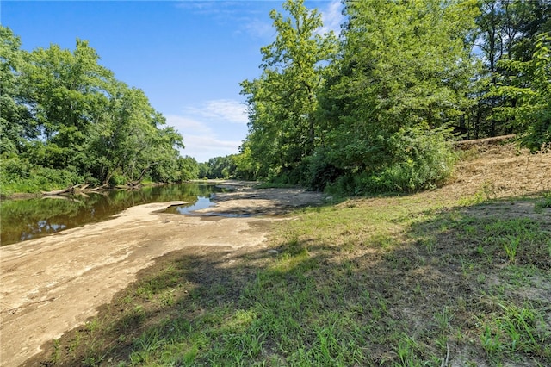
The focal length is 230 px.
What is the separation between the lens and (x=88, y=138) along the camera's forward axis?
79.7ft

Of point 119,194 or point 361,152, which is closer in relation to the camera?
point 361,152

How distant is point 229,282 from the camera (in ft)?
10.4

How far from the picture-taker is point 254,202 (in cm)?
1195

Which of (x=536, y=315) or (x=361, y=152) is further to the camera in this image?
(x=361, y=152)

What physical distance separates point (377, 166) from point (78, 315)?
10197 mm

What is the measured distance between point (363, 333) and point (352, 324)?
0.13 metres

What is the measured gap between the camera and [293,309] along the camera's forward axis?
237cm

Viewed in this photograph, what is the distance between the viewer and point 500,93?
4180 mm

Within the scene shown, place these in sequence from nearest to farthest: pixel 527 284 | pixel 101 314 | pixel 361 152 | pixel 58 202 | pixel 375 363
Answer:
1. pixel 375 363
2. pixel 527 284
3. pixel 101 314
4. pixel 361 152
5. pixel 58 202

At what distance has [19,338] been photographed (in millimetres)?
2408

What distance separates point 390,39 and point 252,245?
390 inches

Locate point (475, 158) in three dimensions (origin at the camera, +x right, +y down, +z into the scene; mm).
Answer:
(7934, -1007, 9250)

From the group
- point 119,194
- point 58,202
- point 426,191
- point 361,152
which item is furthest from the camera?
point 119,194

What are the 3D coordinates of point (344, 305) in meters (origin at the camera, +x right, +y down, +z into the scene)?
(0.68, 1.20, 2.30)

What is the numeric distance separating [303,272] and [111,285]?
275 centimetres

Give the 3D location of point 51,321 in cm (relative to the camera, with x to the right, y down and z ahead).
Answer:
(-253, 156, 263)

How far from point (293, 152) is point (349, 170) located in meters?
9.89

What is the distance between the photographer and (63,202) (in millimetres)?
14719

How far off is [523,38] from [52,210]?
32909 millimetres

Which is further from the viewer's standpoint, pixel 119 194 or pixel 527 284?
pixel 119 194

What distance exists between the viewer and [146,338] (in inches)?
87.9

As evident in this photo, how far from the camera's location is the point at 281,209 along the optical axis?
908 centimetres
